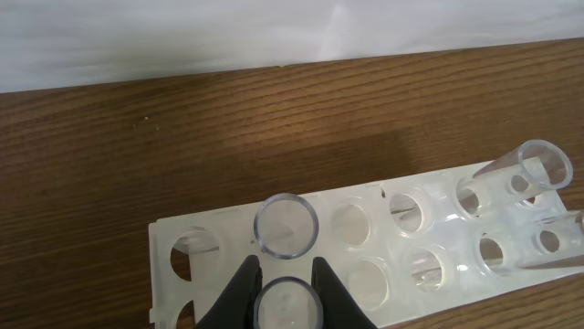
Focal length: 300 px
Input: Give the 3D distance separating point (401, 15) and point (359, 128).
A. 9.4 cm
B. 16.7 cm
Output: A. 9.4 cm
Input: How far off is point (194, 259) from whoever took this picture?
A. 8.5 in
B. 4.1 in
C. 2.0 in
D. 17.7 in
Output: B. 4.1 in
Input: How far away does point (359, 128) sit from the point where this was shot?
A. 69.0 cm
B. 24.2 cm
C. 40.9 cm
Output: B. 24.2 cm
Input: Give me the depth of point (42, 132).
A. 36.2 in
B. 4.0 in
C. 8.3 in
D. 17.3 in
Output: C. 8.3 in
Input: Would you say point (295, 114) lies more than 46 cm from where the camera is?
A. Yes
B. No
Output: B. No
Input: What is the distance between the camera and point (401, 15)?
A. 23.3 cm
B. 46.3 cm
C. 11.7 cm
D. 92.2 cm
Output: A. 23.3 cm
